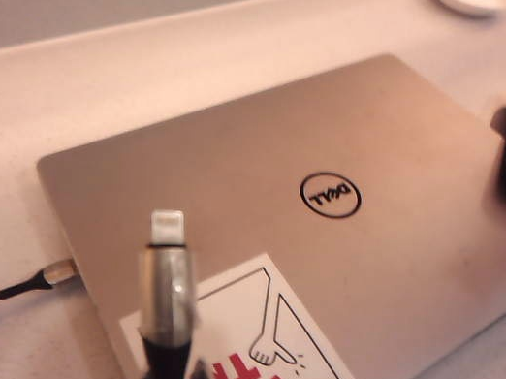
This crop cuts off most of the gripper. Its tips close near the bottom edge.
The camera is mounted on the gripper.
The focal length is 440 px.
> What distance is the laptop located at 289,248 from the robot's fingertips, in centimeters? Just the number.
17.4
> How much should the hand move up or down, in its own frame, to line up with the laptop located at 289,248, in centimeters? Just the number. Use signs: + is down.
7.2
